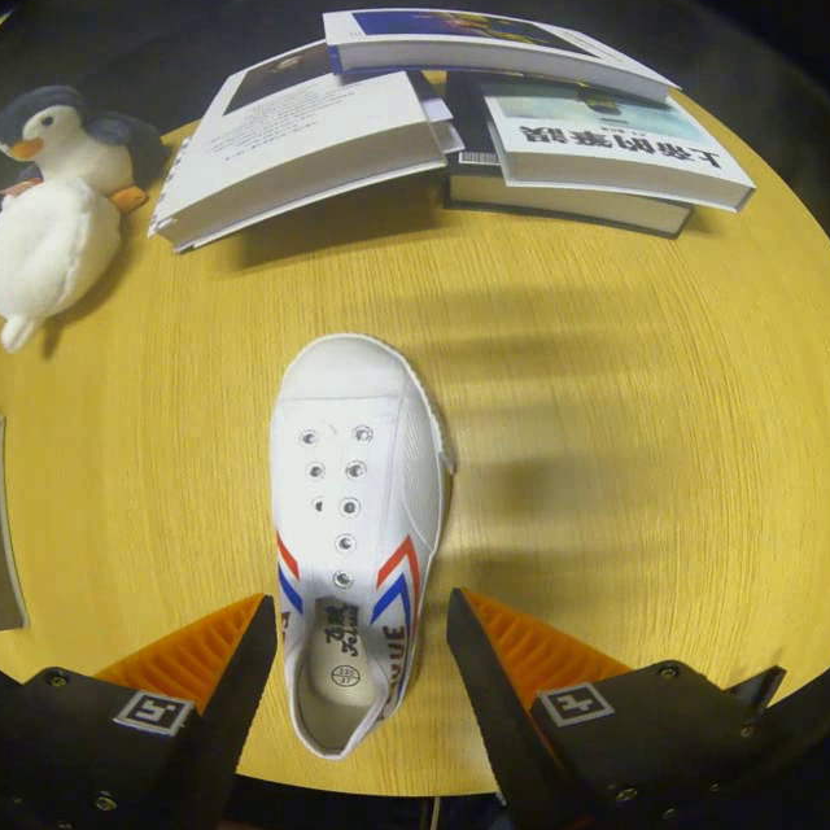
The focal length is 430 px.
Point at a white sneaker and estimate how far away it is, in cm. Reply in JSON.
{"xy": [361, 459], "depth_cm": 18.8}
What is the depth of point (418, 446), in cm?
18.9
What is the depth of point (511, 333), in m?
0.228
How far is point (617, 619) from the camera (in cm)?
18.8
